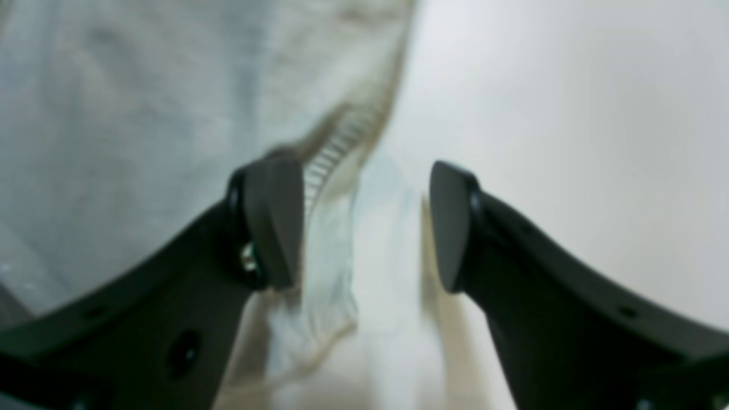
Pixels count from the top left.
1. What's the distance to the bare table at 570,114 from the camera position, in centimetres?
~12.1 centimetres
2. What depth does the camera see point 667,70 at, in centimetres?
~11.6 centimetres
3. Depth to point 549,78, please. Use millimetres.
~121 millimetres
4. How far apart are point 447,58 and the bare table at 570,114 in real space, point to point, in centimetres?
~5.3 centimetres
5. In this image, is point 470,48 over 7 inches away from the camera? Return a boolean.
False
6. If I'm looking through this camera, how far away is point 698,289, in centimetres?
~12.1 centimetres
